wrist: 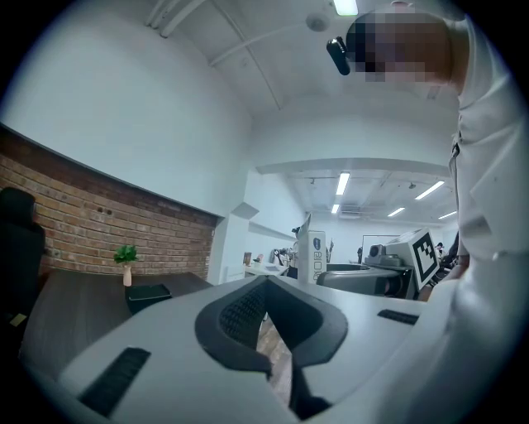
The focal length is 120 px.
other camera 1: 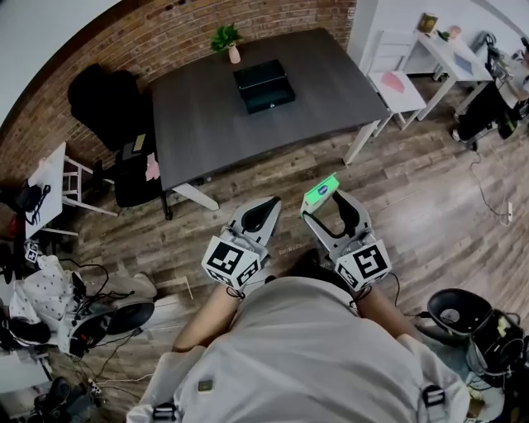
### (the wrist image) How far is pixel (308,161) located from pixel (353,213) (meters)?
around 5.05 metres

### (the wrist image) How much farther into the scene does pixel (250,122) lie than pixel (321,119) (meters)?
around 0.48 metres

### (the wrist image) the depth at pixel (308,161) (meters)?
around 1.30 metres

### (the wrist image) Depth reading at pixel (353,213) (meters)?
around 4.90 metres

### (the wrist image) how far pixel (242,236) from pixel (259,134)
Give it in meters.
around 1.53 metres

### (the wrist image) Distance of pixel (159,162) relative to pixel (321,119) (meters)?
around 1.86 metres

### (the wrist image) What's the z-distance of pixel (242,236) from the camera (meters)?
around 1.65 metres

